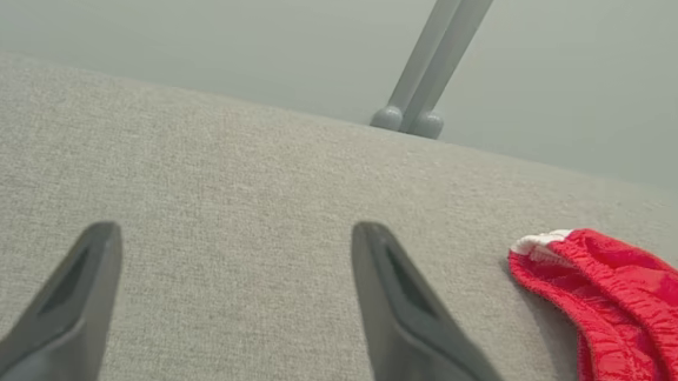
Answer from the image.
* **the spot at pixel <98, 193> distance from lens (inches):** 11.1
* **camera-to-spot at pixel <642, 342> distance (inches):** 11.6
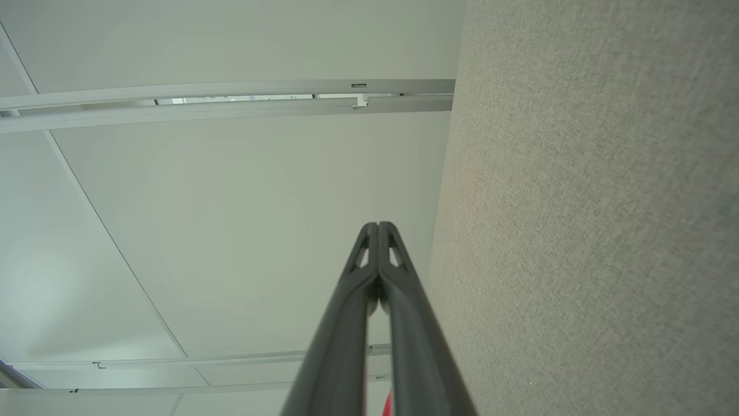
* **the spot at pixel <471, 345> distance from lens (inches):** 12.8
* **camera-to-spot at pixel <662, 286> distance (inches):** 4.7
